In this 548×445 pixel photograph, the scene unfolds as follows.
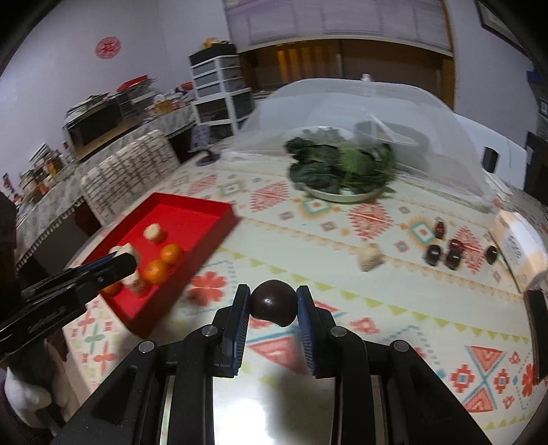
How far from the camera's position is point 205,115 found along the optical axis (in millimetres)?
1404

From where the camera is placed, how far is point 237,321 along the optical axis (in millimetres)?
87

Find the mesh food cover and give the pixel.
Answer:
[359,113]

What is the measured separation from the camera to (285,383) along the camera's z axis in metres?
0.16

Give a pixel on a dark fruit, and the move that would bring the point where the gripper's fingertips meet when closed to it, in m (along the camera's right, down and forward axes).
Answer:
(274, 301), offset (0.001, -0.003, -0.023)

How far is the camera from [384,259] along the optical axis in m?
0.24

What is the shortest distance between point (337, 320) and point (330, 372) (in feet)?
0.49

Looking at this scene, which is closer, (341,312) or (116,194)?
(341,312)

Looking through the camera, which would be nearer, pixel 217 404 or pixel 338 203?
pixel 217 404

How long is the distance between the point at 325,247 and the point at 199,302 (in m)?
0.18

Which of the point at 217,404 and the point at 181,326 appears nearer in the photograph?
the point at 217,404

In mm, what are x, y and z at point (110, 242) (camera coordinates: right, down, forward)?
(-324, 13, 335)

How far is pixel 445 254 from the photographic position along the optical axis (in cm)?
22.4

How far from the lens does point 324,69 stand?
3.605 ft

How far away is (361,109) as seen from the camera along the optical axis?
0.43m

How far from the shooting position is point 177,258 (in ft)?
0.90

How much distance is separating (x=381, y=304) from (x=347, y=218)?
14.9 centimetres

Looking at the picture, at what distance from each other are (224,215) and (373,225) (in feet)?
0.73

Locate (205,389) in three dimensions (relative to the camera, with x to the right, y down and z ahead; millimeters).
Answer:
(-21, 48, 51)
